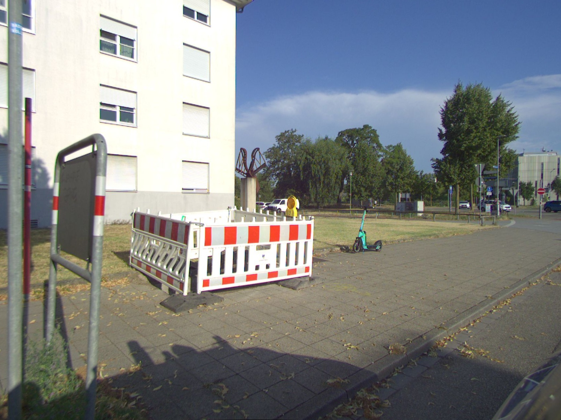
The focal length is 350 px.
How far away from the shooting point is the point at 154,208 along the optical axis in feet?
49.9

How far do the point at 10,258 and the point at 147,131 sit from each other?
9426mm

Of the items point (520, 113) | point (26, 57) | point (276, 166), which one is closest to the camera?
point (26, 57)

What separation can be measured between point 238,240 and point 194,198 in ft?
40.2

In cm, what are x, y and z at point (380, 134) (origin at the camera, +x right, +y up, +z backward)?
(1696, 1244, -6045)

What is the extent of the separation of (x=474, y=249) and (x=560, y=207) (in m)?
47.9

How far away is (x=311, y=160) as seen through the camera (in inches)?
1987

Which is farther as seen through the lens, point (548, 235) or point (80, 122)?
point (548, 235)

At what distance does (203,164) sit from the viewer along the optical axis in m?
17.1

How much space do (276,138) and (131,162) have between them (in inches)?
1845

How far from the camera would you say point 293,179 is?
54866 mm

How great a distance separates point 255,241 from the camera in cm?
523

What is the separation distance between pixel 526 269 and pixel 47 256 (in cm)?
1017

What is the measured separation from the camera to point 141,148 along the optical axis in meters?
14.7

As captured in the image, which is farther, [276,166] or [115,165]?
[276,166]

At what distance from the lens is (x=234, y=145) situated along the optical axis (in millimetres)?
18276

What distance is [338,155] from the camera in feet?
165

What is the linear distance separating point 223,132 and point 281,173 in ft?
135

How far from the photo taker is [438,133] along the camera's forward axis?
34.3 m

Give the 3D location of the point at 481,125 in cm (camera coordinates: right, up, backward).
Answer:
(1718, 696, -3110)

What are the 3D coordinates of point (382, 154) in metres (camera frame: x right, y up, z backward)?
(18.03, 9.43, -63.06)

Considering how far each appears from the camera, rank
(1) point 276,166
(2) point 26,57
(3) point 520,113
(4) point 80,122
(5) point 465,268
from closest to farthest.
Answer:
(2) point 26,57 → (5) point 465,268 → (4) point 80,122 → (3) point 520,113 → (1) point 276,166

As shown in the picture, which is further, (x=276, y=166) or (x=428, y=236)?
(x=276, y=166)
